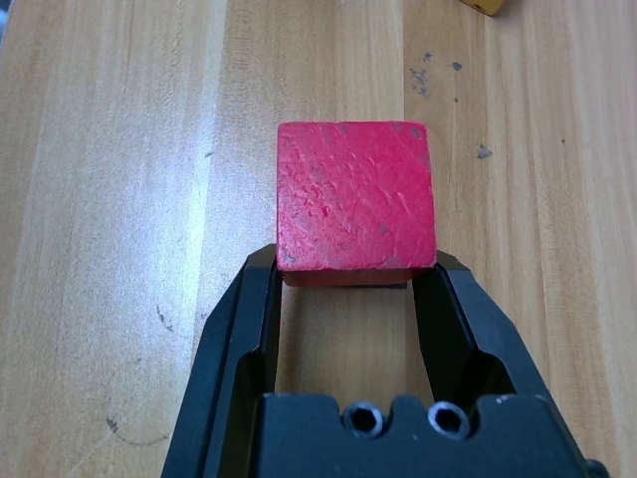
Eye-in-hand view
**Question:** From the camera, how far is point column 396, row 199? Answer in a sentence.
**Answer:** Point column 396, row 199 sits about 9.7 centimeters away.

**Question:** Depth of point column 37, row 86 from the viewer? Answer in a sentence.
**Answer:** The camera is 16.0 centimeters from point column 37, row 86.

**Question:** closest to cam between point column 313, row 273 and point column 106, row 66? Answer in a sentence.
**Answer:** The nearer one is point column 313, row 273.

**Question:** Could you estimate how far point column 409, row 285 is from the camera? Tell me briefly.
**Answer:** Close to 15.3 centimeters.

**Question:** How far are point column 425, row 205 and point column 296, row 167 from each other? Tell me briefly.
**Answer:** About 3.4 centimeters apart.

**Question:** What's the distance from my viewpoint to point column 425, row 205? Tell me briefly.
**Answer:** Depth: 9.8 centimeters.

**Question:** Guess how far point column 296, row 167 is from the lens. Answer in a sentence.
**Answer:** The camera is 9.9 centimeters from point column 296, row 167.

